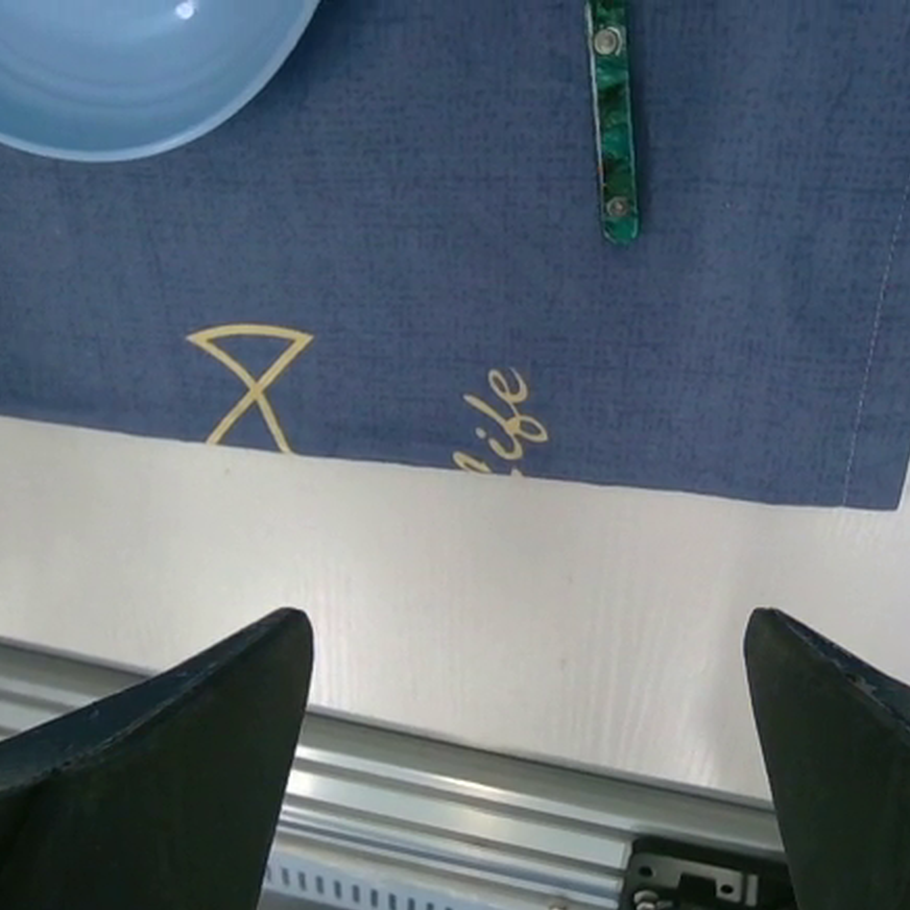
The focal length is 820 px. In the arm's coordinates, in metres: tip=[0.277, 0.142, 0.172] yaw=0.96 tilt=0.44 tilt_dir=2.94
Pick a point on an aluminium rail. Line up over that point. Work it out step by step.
Aluminium rail: pixel (464, 804)
Going straight down, the gripper lands at: (614, 365)
Error right in the picture ~ -0.068 m
Error up in the picture ~ -0.242 m
Picture right, in the arm's axes = (cos(yaw), sin(yaw)) = (cos(0.96), sin(0.96)) = (0.574, 0.819)
Picture up, in the arm's axes = (-sin(yaw), cos(yaw)) = (-0.819, 0.574)
Move = error right * picture right + error up * picture up = -0.068 * (0.574, 0.819) + (-0.242) * (-0.819, 0.574) = (0.159, -0.195) m
Target = tip + move = (0.277, 0.142) + (0.159, -0.195) = (0.436, -0.053) m
Distance to move = sqrt(0.159**2 + (-0.195)**2) = 0.252 m
Lined up to begin with (within 0.02 m)? 0.252 >= 0.02, so no
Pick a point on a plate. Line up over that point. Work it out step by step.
Plate: pixel (88, 74)
Going straight down, the gripper lands at: (614, 365)
Error right in the picture ~ -0.174 m
Error up in the picture ~ 0.090 m
Picture right, in the arm's axes = (cos(yaw), sin(yaw)) = (cos(0.96), sin(0.96)) = (0.574, 0.819)
Picture up, in the arm's axes = (-sin(yaw), cos(yaw)) = (-0.819, 0.574)
Move = error right * picture right + error up * picture up = -0.174 * (0.574, 0.819) + 0.090 * (-0.819, 0.574) = (-0.174, -0.091) m
Target = tip + move = (0.277, 0.142) + (-0.174, -0.091) = (0.103, 0.051) m
Distance to move = sqrt((-0.174)**2 + (-0.091)**2) = 0.196 m
Lined up to begin with (within 0.02 m)? 0.196 >= 0.02, so no
